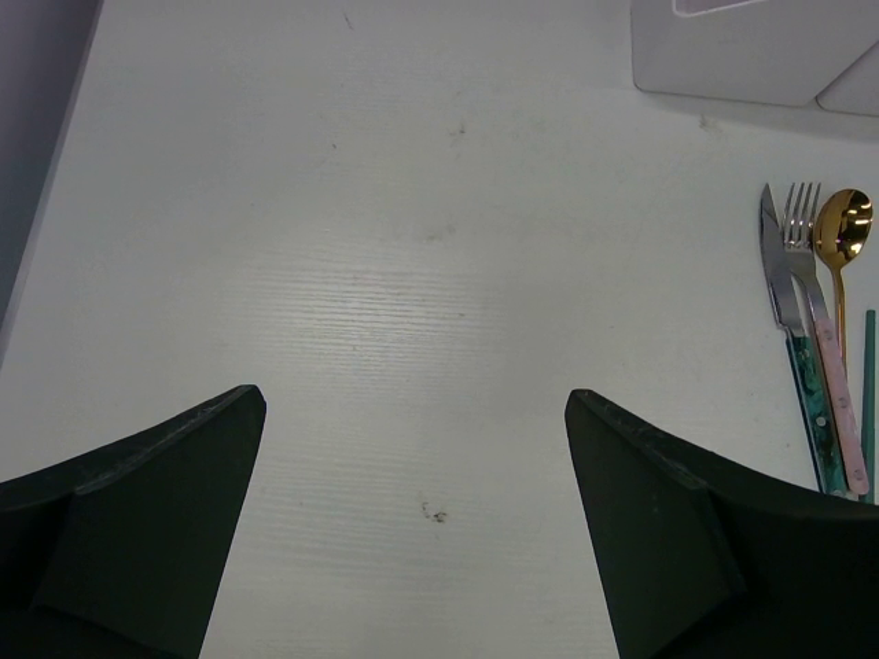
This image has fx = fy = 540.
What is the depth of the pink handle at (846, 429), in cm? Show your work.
Real span ≈ 11.5 cm
Endpoints: (823, 319), (860, 494)
Span in pixels = √((860 − 823)² + (494 − 319)²) = 179 px
Depth = focal length × real span ÷ span in pixels = 540 × 11.5 ÷ 179 = 34.7 cm
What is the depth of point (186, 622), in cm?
10.5
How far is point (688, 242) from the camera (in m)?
0.38
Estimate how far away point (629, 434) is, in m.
0.10
